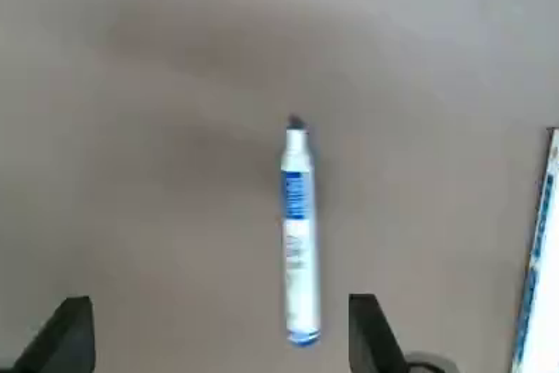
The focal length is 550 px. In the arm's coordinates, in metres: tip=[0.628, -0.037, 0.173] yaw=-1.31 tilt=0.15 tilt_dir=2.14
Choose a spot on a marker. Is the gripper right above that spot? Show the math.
Marker: at (301, 250)
Going straight down, the gripper lands at: (280, 166)
Offset right in the picture: about 0.013 m
Offset up in the picture: about -0.048 m
Picture right, in the arm's axes = (cos(yaw), sin(yaw)) = (cos(-1.31), sin(-1.31)) = (0.258, -0.966)
Picture up, in the arm's axes = (-sin(yaw), cos(yaw)) = (0.966, 0.258)
Move = offset right * picture right + offset up * picture up = 0.013 * (0.258, -0.966) + (-0.048) * (0.966, 0.258) = (-0.043, -0.025) m
Goal = tip + move = (0.628, -0.037) + (-0.043, -0.025) = (0.585, -0.062) m
Length of the move = sqrt((-0.043)^2 + (-0.025)^2) = 0.050 m
Lined up (within 0.02 m)? 0.050 >= 0.02, so no
